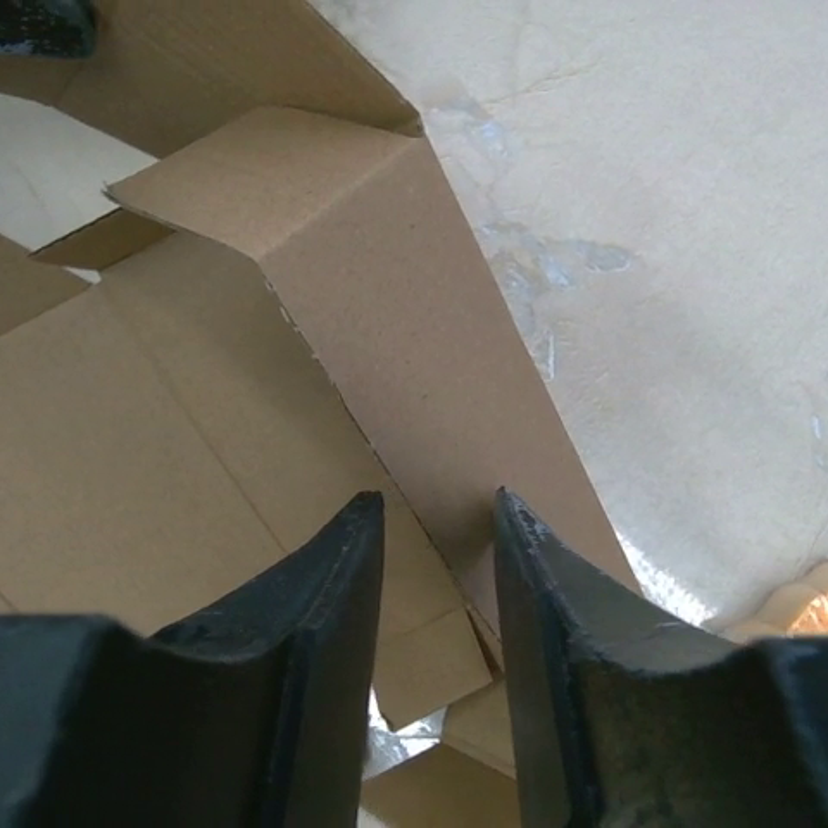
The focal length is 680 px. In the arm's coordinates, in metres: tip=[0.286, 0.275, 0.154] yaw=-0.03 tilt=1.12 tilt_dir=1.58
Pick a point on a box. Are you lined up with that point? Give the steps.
Box: at (218, 414)
Spot straight below the gripper: (435, 506)
Error right in the picture ≈ -0.076 m
Error up in the picture ≈ 0.037 m
Picture right, in the arm's axes = (cos(yaw), sin(yaw)) = (cos(-0.03), sin(-0.03)) = (1.000, -0.030)
Picture up, in the arm's axes = (-sin(yaw), cos(yaw)) = (0.030, 1.000)
Move = error right × picture right + error up × picture up = -0.076 × (1.000, -0.030) + 0.037 × (0.030, 1.000) = (-0.075, 0.039) m
Target = tip + move = (0.286, 0.275) + (-0.075, 0.039) = (0.211, 0.314) m
Distance to move = √((-0.075)² + 0.039²) = 0.085 m
Lined up (within 0.02 m)? 0.085 ≥ 0.02, so no
